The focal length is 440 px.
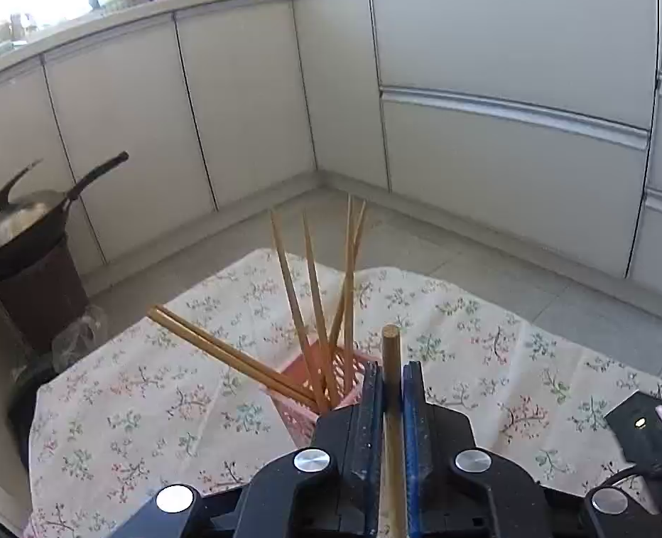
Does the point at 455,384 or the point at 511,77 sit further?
the point at 511,77

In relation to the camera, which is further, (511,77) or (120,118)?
(120,118)

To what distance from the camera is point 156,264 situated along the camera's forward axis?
4.431 feet

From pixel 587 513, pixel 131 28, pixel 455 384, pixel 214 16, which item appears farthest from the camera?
pixel 214 16

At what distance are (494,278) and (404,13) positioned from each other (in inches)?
27.52

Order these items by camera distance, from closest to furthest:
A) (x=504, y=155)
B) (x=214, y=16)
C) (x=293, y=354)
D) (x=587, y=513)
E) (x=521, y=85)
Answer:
(x=587, y=513) → (x=293, y=354) → (x=521, y=85) → (x=504, y=155) → (x=214, y=16)

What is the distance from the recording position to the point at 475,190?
1.03 m

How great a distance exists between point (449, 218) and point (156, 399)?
0.94 meters

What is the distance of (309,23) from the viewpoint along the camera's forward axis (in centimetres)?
124.1

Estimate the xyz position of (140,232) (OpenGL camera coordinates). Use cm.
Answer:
(-59.9, 11.1, -128.0)

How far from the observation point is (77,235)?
114.2 cm

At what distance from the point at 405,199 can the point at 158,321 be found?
3.503 ft

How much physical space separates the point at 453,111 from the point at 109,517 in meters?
1.02

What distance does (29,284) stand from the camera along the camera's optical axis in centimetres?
84.9

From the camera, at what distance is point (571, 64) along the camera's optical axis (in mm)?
669

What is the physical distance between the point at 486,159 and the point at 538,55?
29.3 cm

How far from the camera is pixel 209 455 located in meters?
0.41

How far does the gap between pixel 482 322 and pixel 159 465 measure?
40.9 cm

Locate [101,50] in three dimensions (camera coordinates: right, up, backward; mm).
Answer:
(-662, 594, -987)

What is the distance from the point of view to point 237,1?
1157mm

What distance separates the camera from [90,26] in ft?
3.08

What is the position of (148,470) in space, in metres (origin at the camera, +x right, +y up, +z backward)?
(-0.200, -0.210, -0.402)

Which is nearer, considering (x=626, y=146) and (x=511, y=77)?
(x=626, y=146)
